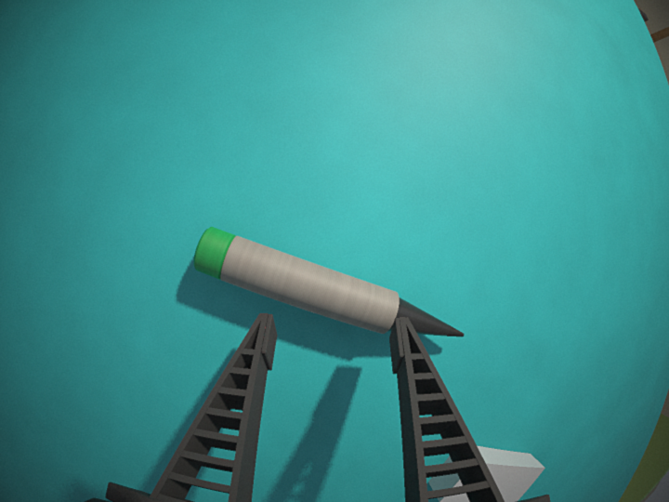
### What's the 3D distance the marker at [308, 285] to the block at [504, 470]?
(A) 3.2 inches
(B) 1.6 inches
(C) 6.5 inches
C

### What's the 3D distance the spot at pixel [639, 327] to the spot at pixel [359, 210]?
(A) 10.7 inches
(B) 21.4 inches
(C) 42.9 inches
A

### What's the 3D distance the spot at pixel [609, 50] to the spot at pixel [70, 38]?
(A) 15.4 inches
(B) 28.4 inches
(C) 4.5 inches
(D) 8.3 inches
A

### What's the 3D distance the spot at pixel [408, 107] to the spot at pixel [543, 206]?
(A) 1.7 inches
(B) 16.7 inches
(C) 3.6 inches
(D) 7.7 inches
C

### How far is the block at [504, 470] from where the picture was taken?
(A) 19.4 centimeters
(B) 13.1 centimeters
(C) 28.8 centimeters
B

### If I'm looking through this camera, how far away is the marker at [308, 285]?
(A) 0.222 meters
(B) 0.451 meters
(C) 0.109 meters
C

